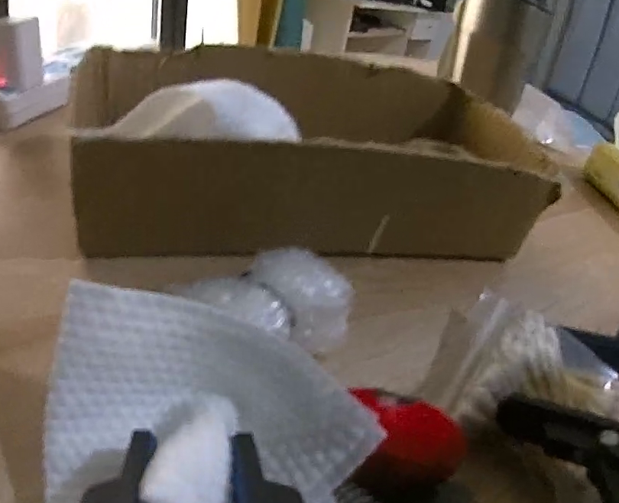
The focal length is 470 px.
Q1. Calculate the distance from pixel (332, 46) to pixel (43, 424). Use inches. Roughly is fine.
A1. About 53 inches.

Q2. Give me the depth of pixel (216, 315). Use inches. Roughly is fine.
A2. About 5 inches.

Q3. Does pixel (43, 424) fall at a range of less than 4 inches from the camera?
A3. No.

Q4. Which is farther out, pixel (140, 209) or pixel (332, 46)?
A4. Pixel (332, 46).

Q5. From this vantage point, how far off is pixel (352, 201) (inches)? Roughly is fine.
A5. About 8 inches.

